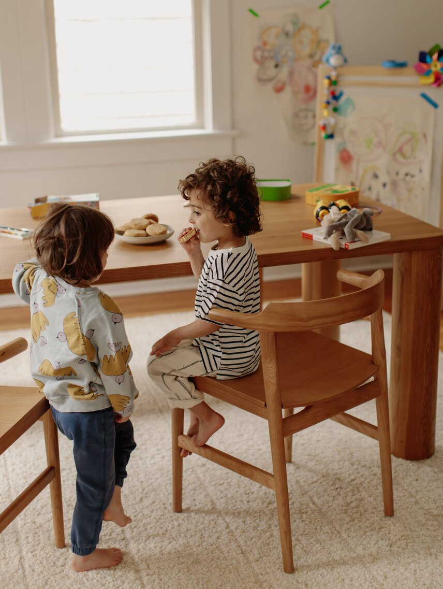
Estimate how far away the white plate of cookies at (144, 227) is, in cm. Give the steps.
Opposite edges: (121, 241), (167, 225)
Actual span ~ 14.3 cm
Apparent span = sqrt((167 - 121)**2 + (241 - 225)**2) = 49 px
Focal length ~ 660 px
Distance = focal length * actual span / apparent span = 660 * 14.3 / 49 = 192.6 cm
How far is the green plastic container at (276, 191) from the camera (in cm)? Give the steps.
Opposite edges: (256, 187), (291, 187)
Actual span ~ 12.7 cm
Apparent span = 291 - 256 = 35 px
Distance = focal length * actual span / apparent span = 660 * 12.7 / 35 = 239.5 cm
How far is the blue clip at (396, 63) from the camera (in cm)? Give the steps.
Opposite edges: (381, 64), (407, 63)
Actual span ~ 13.3 cm
Apparent span = sqrt((407 - 381)**2 + (64 - 63)**2) = 26 px
Distance = focal length * actual span / apparent span = 660 * 13.3 / 26 = 337.6 cm
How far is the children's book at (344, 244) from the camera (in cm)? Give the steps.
Opposite edges: (301, 236), (390, 239)
Actual span ~ 25.6 cm
Apparent span = sqrt((390 - 301)**2 + (239 - 236)**2) = 89 px
Distance = focal length * actual span / apparent span = 660 * 25.6 / 89 = 189.8 cm
